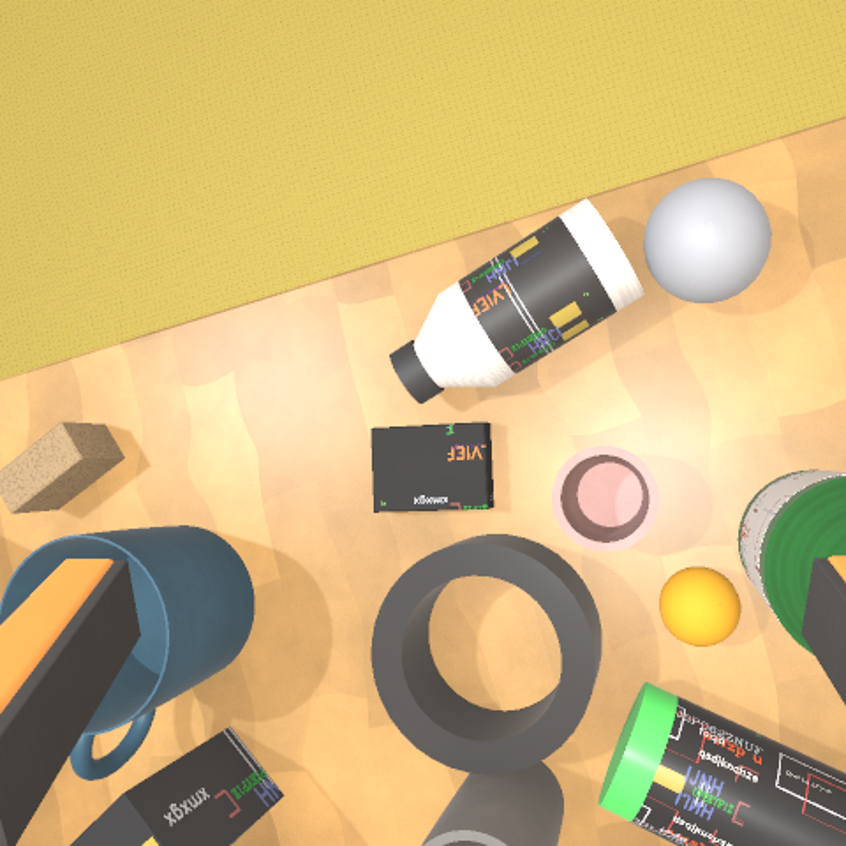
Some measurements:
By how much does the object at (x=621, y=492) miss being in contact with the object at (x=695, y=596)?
~1 inch.
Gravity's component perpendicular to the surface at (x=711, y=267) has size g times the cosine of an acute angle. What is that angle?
~38 degrees.
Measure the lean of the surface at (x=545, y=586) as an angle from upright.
~90 degrees.
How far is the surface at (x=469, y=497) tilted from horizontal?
~0 degrees.
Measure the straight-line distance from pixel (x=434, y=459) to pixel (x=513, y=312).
~4 inches.
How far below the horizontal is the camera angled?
~74 degrees.
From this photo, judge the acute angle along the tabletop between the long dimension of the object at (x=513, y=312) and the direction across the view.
~30 degrees.
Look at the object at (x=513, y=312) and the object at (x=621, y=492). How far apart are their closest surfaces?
~2 inches.
